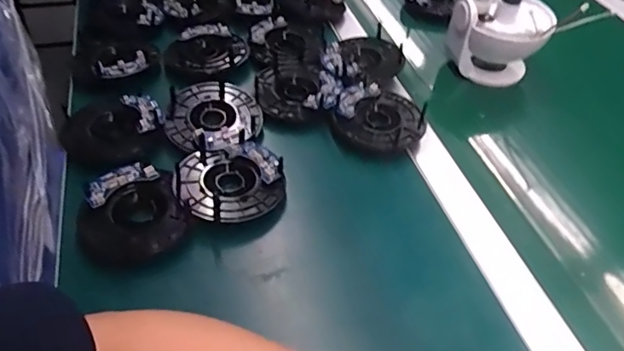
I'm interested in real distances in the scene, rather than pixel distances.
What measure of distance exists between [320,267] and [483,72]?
1.227 ft

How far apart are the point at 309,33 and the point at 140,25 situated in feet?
0.733

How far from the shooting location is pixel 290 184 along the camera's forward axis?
491 mm

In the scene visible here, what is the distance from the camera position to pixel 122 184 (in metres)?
0.463

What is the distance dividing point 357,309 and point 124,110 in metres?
0.323

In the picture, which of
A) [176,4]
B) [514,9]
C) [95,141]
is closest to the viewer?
[95,141]

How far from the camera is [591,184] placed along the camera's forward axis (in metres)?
0.658

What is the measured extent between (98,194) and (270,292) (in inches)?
6.97

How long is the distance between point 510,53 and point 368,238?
1.056 feet

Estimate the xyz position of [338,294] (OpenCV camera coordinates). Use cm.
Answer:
(2.3, 10.2, 43.2)

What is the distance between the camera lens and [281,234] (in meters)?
0.462

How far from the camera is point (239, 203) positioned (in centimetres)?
46.0

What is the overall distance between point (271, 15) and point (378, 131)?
251 millimetres

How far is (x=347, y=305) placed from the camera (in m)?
0.427

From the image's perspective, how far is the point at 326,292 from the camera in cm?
43.1

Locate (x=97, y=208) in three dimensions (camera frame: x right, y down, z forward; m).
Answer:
(-0.190, 0.029, 0.447)

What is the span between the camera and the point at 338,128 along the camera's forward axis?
0.543 m

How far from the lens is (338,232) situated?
1.562 ft

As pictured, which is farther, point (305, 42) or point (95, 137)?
point (305, 42)

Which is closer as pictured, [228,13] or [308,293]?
[308,293]

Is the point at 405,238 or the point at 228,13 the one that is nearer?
the point at 405,238

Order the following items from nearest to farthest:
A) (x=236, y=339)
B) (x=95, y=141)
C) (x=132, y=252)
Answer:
(x=236, y=339) < (x=132, y=252) < (x=95, y=141)

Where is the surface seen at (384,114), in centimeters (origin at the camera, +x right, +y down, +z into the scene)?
(8.0, -6.8, 56.4)
